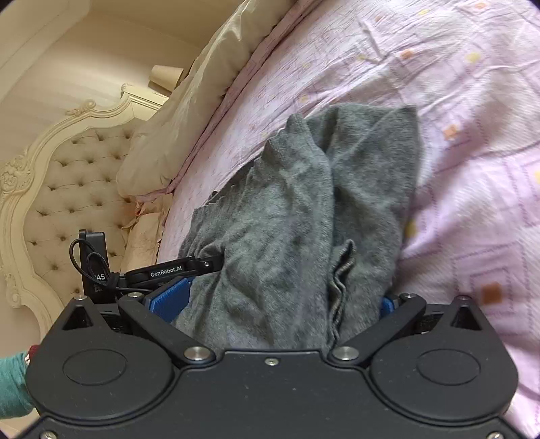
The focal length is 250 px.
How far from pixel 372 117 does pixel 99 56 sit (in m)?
2.208

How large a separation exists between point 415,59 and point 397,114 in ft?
0.194

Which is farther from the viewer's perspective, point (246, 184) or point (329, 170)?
point (246, 184)

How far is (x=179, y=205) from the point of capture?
0.701 meters

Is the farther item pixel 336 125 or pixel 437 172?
pixel 336 125

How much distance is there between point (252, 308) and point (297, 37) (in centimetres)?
41.3

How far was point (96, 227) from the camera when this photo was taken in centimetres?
105.2

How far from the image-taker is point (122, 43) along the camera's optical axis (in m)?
1.420

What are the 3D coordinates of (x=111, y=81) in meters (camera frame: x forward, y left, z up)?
(1.314, 1.158, 1.005)

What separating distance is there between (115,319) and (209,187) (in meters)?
0.407

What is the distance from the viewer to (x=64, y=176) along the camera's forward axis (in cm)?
98.1

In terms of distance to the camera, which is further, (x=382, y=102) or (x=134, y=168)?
(x=134, y=168)

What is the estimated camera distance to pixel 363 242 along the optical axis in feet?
0.397

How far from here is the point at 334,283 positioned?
0.407ft

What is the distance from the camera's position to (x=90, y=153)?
1.107 m

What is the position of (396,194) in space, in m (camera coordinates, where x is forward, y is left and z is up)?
(0.115, -0.061, 0.014)

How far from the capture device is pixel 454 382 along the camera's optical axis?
38 mm

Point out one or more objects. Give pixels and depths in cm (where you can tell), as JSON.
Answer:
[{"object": "beige pillow", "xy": [189, 111], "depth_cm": 61.2}, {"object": "sweater", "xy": [290, 209]}, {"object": "cable", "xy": [72, 258]}, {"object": "ribbed cuff", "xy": [341, 277], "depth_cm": 12.5}, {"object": "teal sleeve", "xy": [14, 385]}, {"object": "cream tufted headboard", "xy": [68, 189], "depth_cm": 98.6}]
